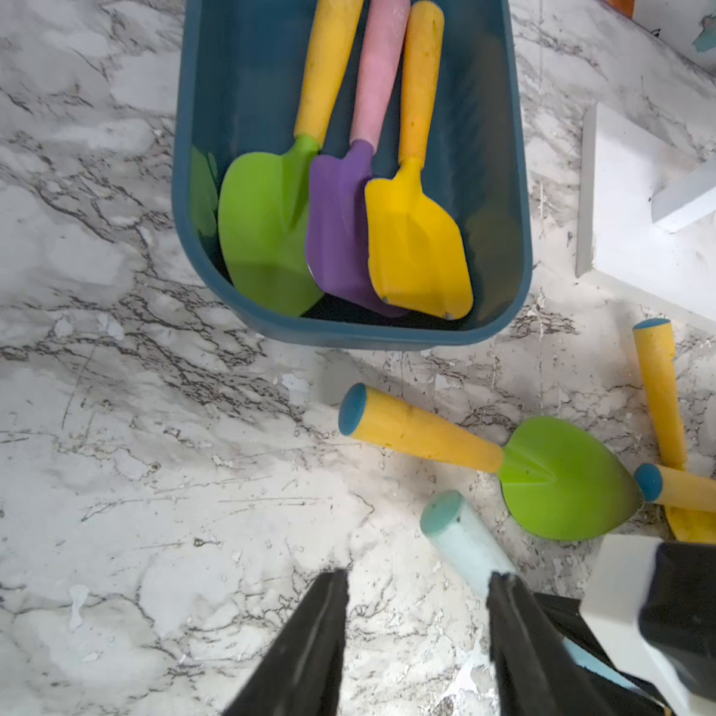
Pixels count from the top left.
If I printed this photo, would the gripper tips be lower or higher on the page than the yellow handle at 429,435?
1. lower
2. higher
1
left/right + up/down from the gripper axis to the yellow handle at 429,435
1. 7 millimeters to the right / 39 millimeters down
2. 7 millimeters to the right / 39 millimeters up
1
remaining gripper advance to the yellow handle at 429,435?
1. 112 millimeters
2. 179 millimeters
1
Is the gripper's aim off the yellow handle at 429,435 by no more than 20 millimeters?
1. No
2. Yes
1
